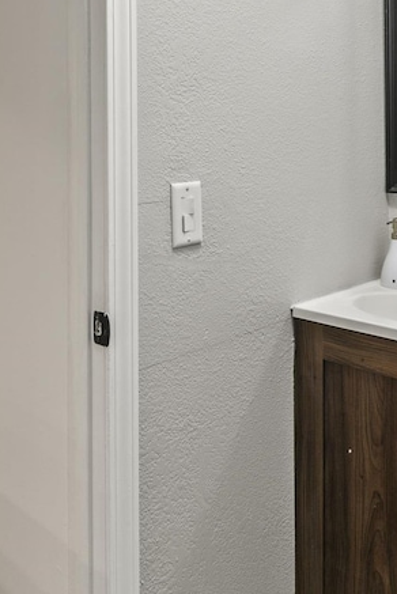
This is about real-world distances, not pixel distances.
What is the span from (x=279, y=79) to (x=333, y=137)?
0.86ft

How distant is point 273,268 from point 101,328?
480 mm

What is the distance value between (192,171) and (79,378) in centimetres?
44

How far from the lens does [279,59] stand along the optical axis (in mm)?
1530

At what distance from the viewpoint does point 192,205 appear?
4.55ft

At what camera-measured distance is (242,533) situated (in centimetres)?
163

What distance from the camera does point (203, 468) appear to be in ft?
4.99

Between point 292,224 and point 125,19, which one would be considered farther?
point 292,224

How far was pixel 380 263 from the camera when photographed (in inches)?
76.4

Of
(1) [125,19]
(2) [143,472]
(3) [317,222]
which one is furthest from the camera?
(3) [317,222]

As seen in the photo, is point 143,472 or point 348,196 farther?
point 348,196

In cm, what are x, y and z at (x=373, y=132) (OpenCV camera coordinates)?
(48, -45, 185)

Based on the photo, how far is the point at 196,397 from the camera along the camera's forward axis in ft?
4.86

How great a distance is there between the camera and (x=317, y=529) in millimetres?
1738

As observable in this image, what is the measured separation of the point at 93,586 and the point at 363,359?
675mm

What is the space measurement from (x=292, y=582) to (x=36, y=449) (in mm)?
708

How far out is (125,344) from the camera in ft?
4.28

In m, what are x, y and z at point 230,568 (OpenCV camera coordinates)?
(0.07, 0.56, 1.61)

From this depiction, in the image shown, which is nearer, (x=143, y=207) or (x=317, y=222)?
(x=143, y=207)

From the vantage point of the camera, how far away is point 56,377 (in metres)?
1.44

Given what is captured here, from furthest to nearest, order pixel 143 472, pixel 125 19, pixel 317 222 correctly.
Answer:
pixel 317 222
pixel 143 472
pixel 125 19

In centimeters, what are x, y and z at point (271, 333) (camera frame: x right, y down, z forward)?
(17, 8, 163)

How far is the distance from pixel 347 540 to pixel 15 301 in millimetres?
909
